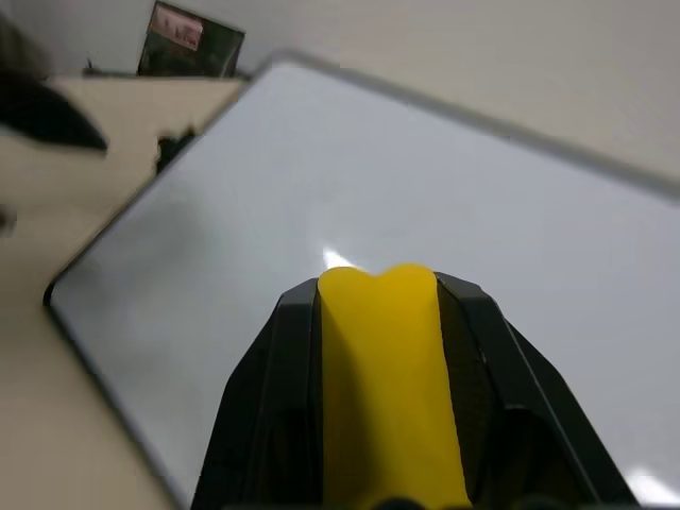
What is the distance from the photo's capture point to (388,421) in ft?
0.26

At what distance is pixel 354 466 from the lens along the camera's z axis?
0.08m

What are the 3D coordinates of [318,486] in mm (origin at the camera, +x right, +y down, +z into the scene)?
(-3, 38, 68)

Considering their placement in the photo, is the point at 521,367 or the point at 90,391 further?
the point at 90,391

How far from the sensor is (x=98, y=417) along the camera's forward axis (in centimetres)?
20.4

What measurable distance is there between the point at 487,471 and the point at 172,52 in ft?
3.21

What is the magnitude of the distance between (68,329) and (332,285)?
0.21 metres

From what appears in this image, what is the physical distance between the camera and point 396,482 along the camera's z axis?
0.07m

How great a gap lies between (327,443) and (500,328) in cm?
4.0

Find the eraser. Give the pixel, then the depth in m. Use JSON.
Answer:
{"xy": [383, 360], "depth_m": 0.087}

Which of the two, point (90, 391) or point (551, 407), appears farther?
point (90, 391)

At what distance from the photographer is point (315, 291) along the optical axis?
93mm

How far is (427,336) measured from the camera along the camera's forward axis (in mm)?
89

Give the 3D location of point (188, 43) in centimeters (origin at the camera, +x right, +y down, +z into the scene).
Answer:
(-29.3, -42.5, 83.5)

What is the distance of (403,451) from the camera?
0.08 meters

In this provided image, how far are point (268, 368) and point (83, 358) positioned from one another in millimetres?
205

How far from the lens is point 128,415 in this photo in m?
0.20

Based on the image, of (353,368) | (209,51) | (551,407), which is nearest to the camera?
(551,407)
